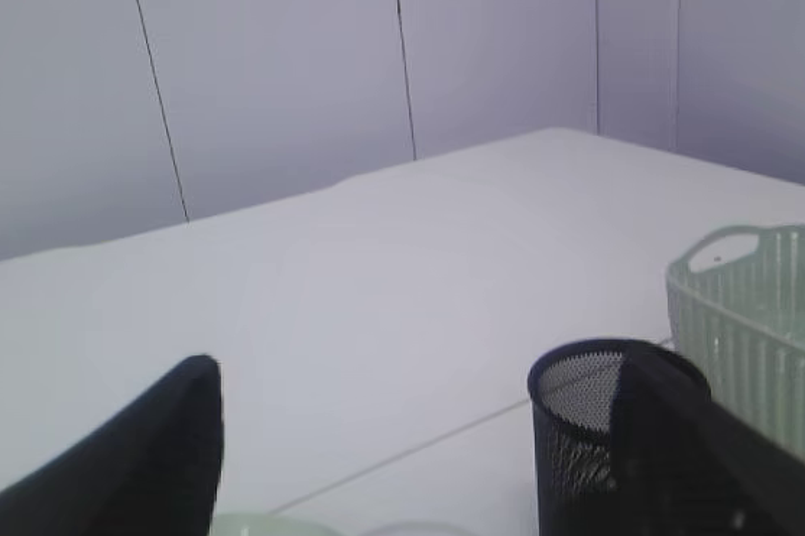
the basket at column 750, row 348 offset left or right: 18.6 centimeters right
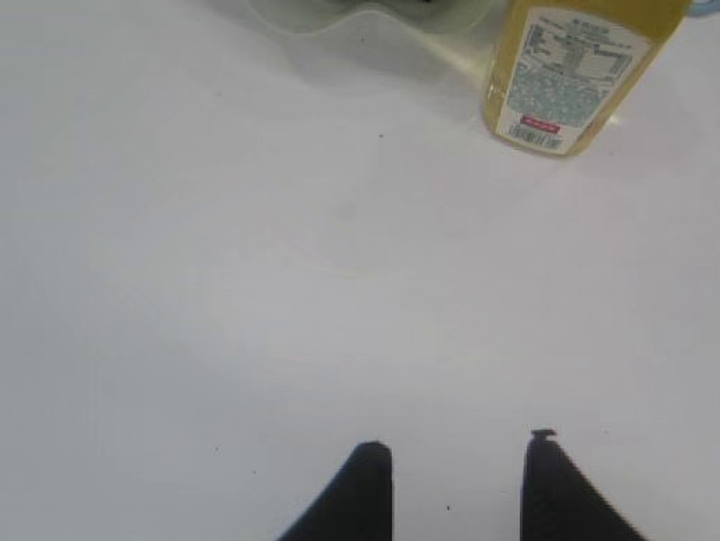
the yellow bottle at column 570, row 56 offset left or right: 4.3 centimeters right
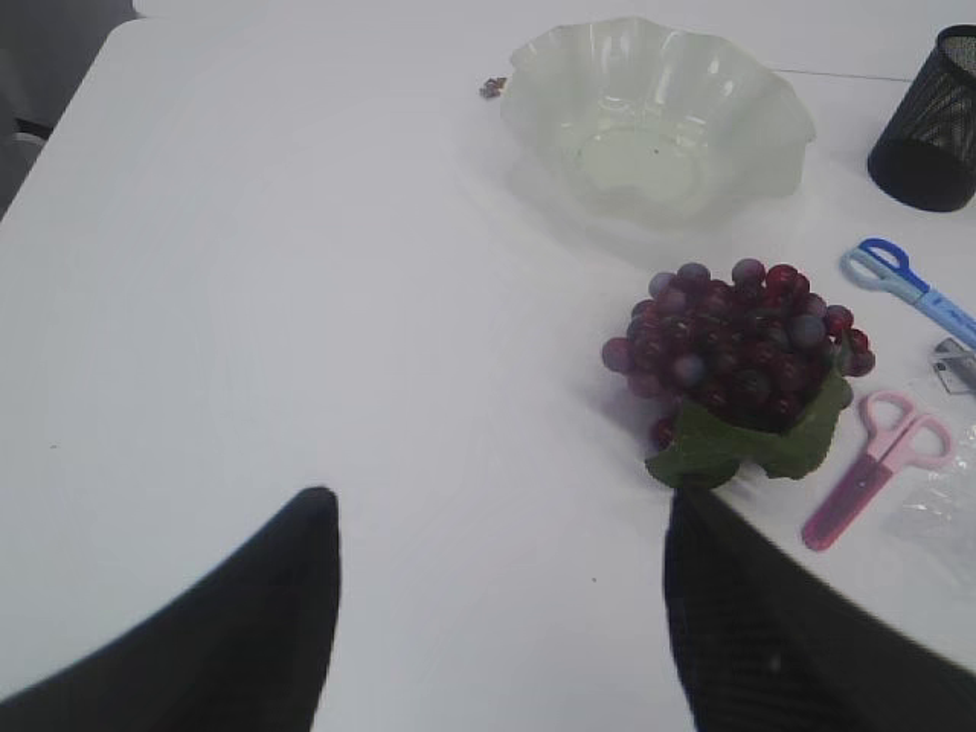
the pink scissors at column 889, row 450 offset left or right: 21.8 centimeters right
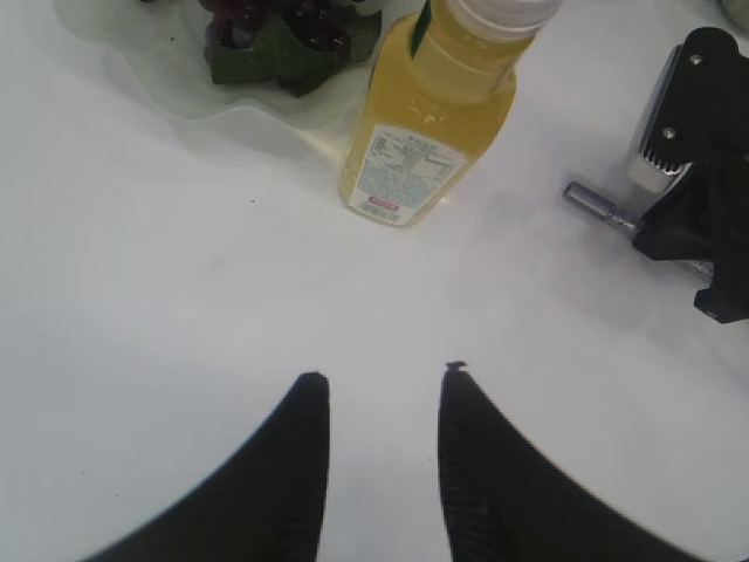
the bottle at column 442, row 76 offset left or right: 2.2 centimeters right
